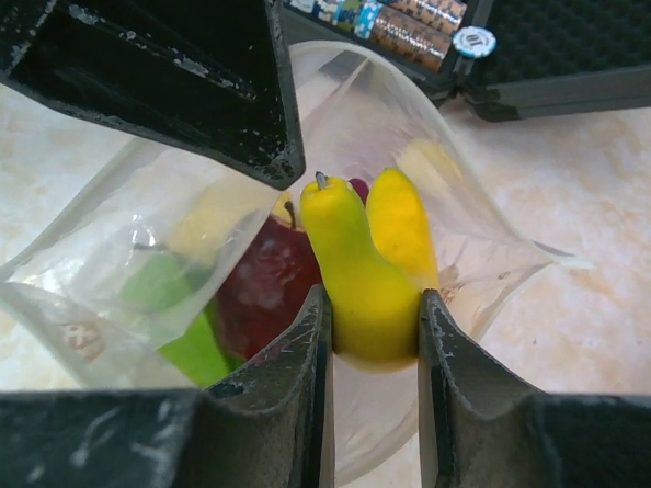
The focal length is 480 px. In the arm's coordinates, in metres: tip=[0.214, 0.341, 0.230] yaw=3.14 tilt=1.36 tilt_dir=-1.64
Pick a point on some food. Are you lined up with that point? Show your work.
Food: at (374, 292)
Going straight down, the gripper lands at: (383, 299)
Offset right in the picture ~ -0.008 m
Offset up in the picture ~ -0.005 m
Picture right, in the arm's axes = (cos(yaw), sin(yaw)) = (cos(3.14), sin(3.14)) = (-1.000, 0.002)
Picture up, in the arm's axes = (-sin(yaw), cos(yaw)) = (-0.002, -1.000)
Move = offset right * picture right + offset up * picture up = -0.008 * (-1.000, 0.002) + (-0.005) * (-0.002, -1.000) = (0.008, 0.005) m
Goal = tip + move = (0.214, 0.341) + (0.008, 0.005) = (0.222, 0.346) m
Distance to move = sqrt(0.008**2 + 0.005**2) = 0.009 m
Lined up (within 0.02 m)? 0.009 < 0.02, so yes
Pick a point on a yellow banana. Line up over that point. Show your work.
Yellow banana: at (400, 228)
Going straight down, the gripper lands at: (383, 299)
Offset right in the picture ~ 0.002 m
Offset up in the picture ~ 0.019 m
Picture right, in the arm's axes = (cos(yaw), sin(yaw)) = (cos(3.14), sin(3.14)) = (-1.000, 0.002)
Picture up, in the arm's axes = (-sin(yaw), cos(yaw)) = (-0.002, -1.000)
Move = offset right * picture right + offset up * picture up = 0.002 * (-1.000, 0.002) + 0.019 * (-0.002, -1.000) = (-0.002, -0.019) m
Goal = tip + move = (0.214, 0.341) + (-0.002, -0.019) = (0.212, 0.322) m
Distance to move = sqrt((-0.002)**2 + (-0.019)**2) = 0.019 m
Lined up before the move (within 0.02 m)? 0.019 < 0.02, so yes
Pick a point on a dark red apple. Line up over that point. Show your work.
Dark red apple: at (274, 275)
Going straight down, the gripper lands at: (383, 299)
Offset right in the picture ~ -0.030 m
Offset up in the picture ~ 0.043 m
Picture right, in the arm's axes = (cos(yaw), sin(yaw)) = (cos(3.14), sin(3.14)) = (-1.000, 0.002)
Picture up, in the arm's axes = (-sin(yaw), cos(yaw)) = (-0.002, -1.000)
Move = offset right * picture right + offset up * picture up = -0.030 * (-1.000, 0.002) + 0.043 * (-0.002, -1.000) = (0.030, -0.043) m
Goal = tip + move = (0.214, 0.341) + (0.030, -0.043) = (0.244, 0.298) m
Distance to move = sqrt(0.030**2 + (-0.043)**2) = 0.052 m
Lined up before the move (within 0.02 m)? 0.052 >= 0.02, so no
